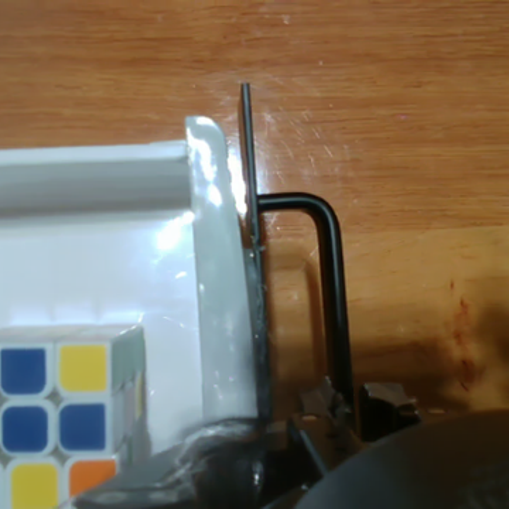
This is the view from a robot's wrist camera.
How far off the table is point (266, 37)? 0 centimeters
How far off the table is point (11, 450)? 16 centimeters
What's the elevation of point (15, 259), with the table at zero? 9 centimeters
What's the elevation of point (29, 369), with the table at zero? 16 centimeters
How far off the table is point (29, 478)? 16 centimeters
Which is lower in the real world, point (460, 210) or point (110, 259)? point (460, 210)
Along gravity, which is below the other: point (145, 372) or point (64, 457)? point (145, 372)
